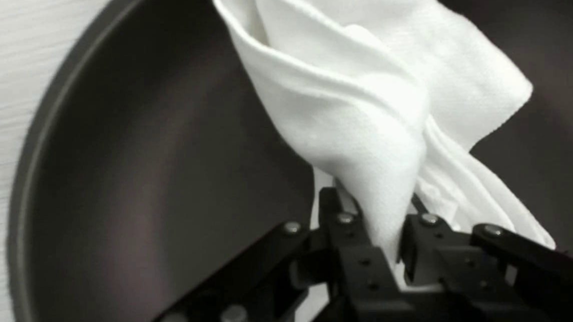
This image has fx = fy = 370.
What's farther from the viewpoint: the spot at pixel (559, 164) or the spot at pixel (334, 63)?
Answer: the spot at pixel (559, 164)
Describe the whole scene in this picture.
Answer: A black gripper pinches a folded white cloth over a dark, round pan or dish with a raised rim. A pale surface shows at the left edge of the view.
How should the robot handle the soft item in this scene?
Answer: Keep a firm pinch on the folded cloth and move it slowly so it doesn't slip or snag.
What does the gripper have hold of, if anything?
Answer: It is holding a bunched-up white cloth between its fingers.
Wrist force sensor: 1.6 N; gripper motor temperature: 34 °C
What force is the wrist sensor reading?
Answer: 1.6 N
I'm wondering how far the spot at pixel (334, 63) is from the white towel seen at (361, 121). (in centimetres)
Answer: around 2.7 centimeters
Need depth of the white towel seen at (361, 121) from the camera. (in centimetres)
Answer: around 13.7 centimeters
